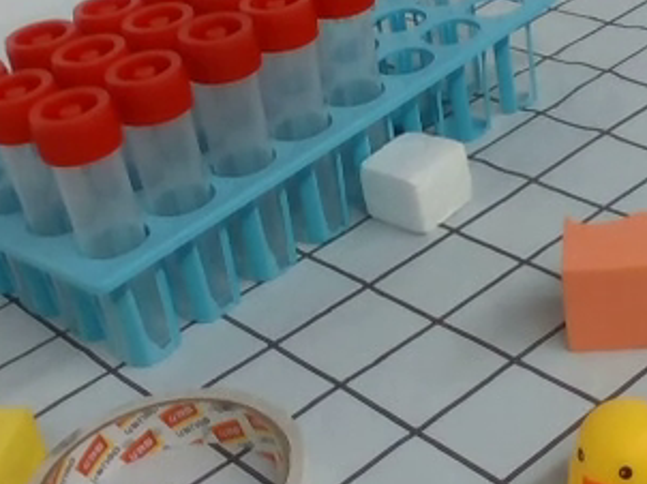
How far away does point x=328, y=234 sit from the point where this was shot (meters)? 0.572 m
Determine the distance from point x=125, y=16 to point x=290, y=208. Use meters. 0.105 m
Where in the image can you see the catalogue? I can't tell, because I don't see any catalogue.
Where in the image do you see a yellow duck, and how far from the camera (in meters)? x=645, y=478, 0.371 m
